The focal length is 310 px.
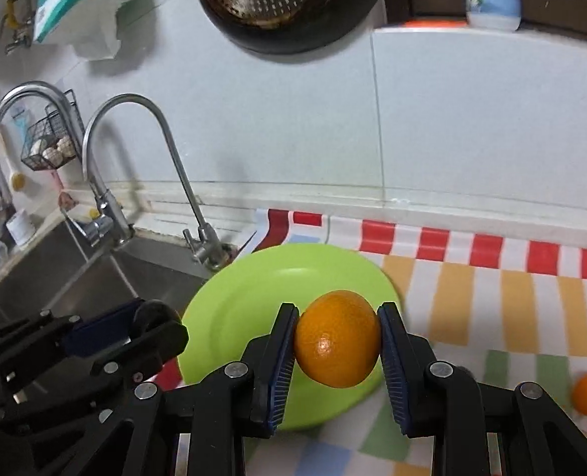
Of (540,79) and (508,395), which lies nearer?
(508,395)

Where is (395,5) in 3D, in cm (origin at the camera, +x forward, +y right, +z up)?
(26.6, 10.7, 26.8)

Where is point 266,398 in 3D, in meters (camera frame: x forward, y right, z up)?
(0.073, -0.008, -0.042)

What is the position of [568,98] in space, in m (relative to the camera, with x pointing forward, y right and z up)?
(0.187, 0.263, 0.138)

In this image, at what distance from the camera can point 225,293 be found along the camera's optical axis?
339mm

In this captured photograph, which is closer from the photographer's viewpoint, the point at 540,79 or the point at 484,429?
the point at 484,429

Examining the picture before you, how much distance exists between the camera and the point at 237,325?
0.31 metres

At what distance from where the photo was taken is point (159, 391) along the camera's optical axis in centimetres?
7.2

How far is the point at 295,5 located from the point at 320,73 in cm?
8.8

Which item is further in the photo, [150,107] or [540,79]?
[150,107]

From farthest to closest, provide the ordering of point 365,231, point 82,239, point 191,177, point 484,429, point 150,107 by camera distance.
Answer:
1. point 82,239
2. point 191,177
3. point 365,231
4. point 150,107
5. point 484,429

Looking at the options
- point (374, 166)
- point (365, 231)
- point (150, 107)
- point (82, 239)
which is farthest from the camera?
point (82, 239)

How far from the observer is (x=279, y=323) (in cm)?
10.7

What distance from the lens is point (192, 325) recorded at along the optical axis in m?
0.30

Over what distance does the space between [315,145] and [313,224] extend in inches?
4.11

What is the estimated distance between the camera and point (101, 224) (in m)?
0.51

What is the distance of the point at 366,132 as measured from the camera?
323 millimetres

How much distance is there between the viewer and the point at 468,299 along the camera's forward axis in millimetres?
271

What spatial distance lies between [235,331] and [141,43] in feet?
1.44

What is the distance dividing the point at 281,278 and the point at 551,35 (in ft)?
1.36

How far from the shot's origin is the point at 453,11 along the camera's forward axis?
9.49 inches

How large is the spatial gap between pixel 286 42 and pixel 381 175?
18.8cm

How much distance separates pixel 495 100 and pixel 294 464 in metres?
0.37
